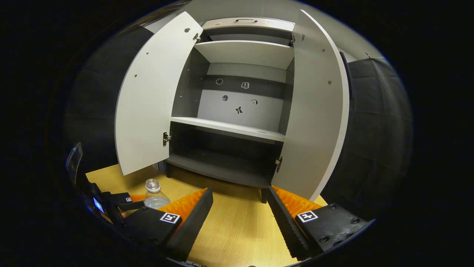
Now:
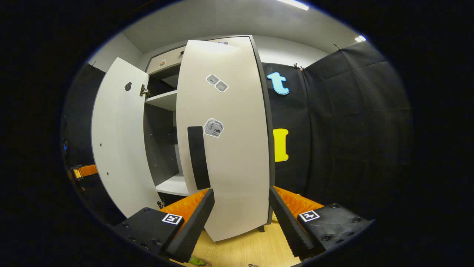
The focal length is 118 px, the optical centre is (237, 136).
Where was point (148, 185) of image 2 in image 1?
[165, 113]
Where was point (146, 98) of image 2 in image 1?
[196, 43]
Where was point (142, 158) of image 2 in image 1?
[173, 84]
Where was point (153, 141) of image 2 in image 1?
[187, 78]
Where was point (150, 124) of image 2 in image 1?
[191, 63]
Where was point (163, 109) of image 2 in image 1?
[205, 58]
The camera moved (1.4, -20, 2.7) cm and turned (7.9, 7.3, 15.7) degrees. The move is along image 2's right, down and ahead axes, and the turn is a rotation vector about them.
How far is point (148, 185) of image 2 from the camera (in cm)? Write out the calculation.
Same point in image 1: (165, 113)
Lens distortion: too large to triangulate
Depth ≈ 34.1 cm
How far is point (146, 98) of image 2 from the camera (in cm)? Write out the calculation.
Same point in image 1: (196, 43)
Lens distortion: too large to triangulate
Depth ≈ 38.4 cm
